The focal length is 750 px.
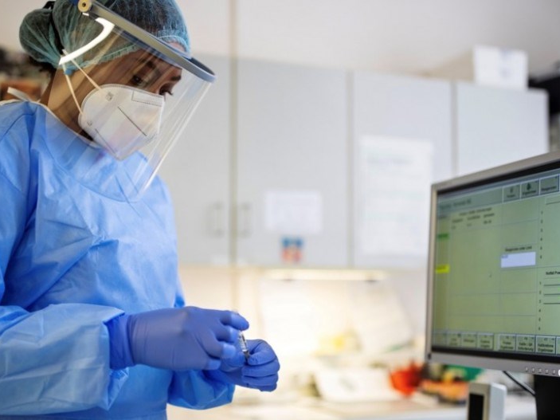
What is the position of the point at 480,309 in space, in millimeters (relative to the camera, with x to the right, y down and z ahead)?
(364, 181, 1381)

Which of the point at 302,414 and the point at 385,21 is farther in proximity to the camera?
the point at 385,21

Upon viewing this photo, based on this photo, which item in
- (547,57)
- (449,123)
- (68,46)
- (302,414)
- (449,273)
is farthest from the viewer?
(547,57)

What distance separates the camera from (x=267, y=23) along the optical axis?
10.9ft

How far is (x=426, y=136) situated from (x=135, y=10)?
2.07 m

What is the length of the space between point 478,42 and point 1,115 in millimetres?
3045

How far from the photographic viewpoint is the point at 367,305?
3360mm

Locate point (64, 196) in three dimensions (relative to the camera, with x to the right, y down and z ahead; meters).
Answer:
(-0.35, -0.02, 1.23)

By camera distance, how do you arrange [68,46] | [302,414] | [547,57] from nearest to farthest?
[68,46], [302,414], [547,57]

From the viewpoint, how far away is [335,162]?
3005mm

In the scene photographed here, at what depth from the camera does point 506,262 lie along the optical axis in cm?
133

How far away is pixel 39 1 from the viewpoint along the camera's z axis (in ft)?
9.53

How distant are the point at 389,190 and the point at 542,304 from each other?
187 centimetres

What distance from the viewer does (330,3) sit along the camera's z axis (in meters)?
3.47

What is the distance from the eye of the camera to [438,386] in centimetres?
300

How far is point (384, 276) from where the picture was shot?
3443 millimetres

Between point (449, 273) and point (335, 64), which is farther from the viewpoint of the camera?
point (335, 64)

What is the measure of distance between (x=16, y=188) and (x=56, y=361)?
291 mm

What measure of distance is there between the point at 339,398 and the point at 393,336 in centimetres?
49

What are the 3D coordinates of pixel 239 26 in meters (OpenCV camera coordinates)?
(-0.18, -0.80, 3.27)

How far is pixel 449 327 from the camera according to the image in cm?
146

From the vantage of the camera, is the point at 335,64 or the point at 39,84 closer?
the point at 39,84

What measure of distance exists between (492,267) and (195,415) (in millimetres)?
1646
